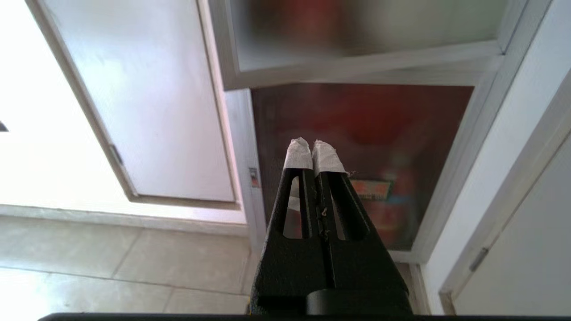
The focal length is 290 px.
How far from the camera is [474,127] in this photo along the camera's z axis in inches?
26.50

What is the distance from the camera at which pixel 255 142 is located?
0.836 m

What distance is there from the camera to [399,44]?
0.541 m

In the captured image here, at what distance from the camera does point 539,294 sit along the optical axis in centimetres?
51.7

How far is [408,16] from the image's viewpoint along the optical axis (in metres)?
0.512

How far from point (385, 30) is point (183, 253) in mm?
1240

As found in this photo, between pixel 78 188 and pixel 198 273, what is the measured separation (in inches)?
27.87

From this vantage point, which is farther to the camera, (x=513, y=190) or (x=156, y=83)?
(x=156, y=83)

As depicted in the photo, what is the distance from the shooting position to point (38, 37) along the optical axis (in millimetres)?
929

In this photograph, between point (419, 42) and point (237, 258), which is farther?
point (237, 258)

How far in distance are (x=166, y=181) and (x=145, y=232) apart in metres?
0.335

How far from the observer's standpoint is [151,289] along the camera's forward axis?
1207mm

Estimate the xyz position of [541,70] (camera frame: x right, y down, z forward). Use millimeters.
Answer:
(453, -158, 505)

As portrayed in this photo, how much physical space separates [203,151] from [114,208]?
0.632m

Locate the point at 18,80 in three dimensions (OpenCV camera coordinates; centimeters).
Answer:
(-97.0, -28.7, 103.8)

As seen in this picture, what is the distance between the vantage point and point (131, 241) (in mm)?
1386

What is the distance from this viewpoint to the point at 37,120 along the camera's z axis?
3.728ft

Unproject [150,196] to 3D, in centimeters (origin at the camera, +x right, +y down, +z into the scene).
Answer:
(-65.3, 17.5, 137.7)

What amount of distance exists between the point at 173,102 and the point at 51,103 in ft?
1.567

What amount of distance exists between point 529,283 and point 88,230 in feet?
5.656

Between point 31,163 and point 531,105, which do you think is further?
point 31,163
